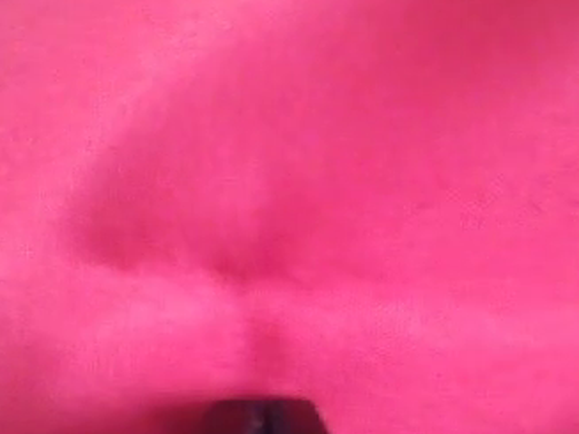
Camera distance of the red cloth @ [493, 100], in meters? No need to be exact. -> 0.11 m.
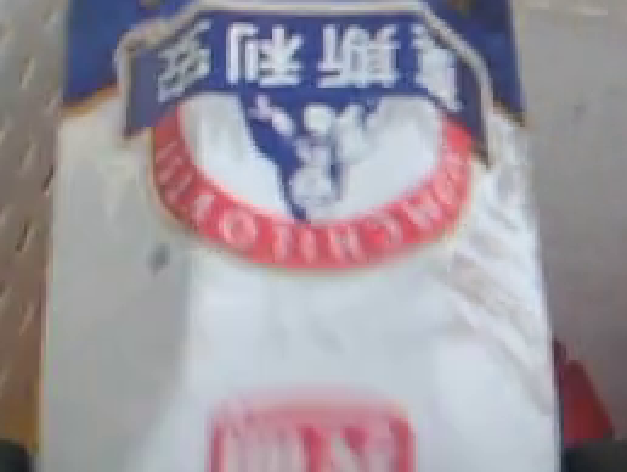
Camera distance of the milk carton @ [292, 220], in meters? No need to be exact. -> 0.11 m.
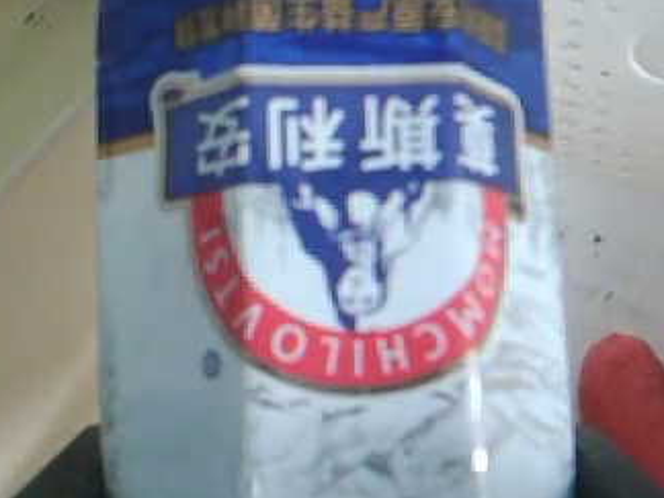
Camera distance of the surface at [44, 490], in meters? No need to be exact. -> 0.10 m.
